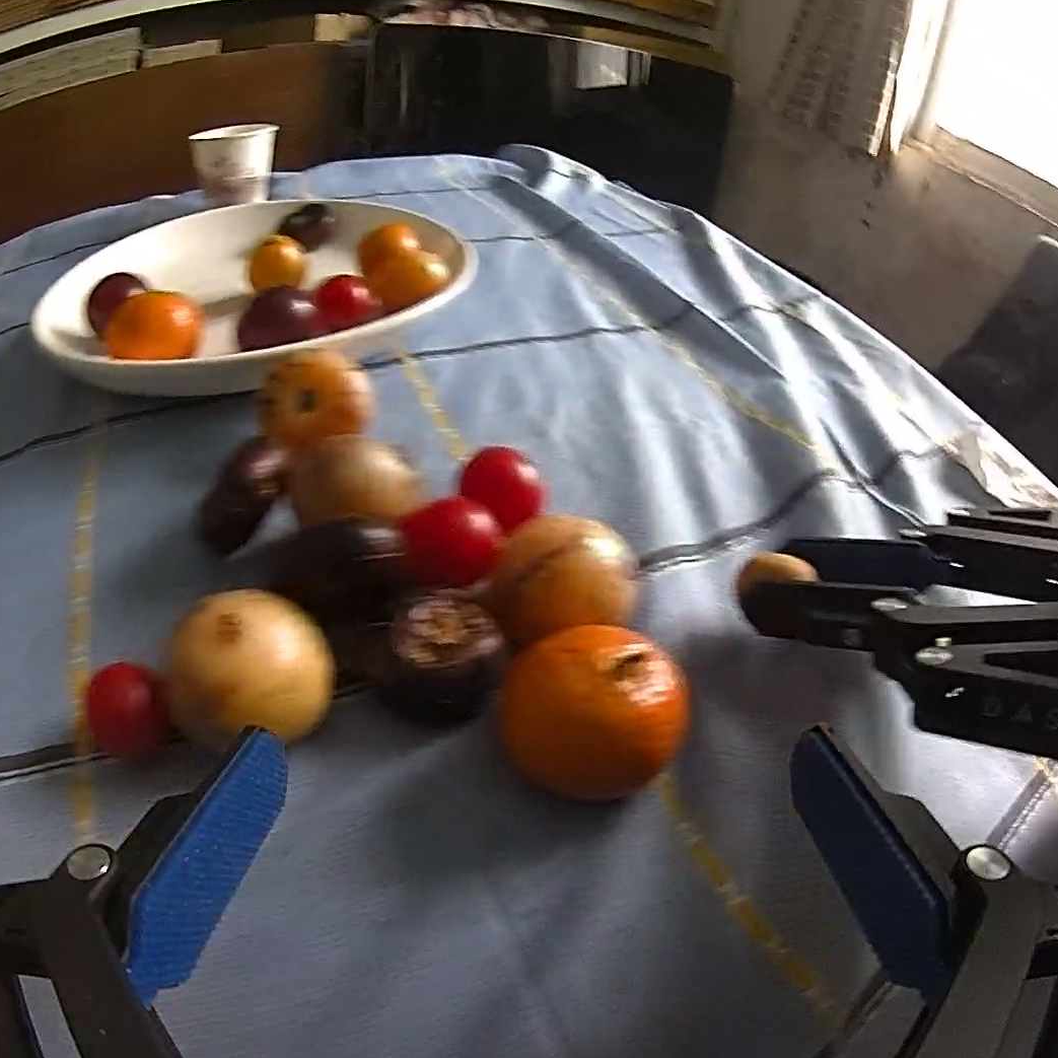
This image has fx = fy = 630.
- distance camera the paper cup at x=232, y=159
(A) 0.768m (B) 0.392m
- B
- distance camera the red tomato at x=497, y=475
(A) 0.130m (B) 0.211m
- B
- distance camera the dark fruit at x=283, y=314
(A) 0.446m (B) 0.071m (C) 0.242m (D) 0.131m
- C
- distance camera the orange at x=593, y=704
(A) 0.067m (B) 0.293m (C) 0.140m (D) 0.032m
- C
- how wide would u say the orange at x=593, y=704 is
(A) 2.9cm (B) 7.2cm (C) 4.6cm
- C
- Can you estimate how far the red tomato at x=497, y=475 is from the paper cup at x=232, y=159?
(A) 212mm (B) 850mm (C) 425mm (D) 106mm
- C
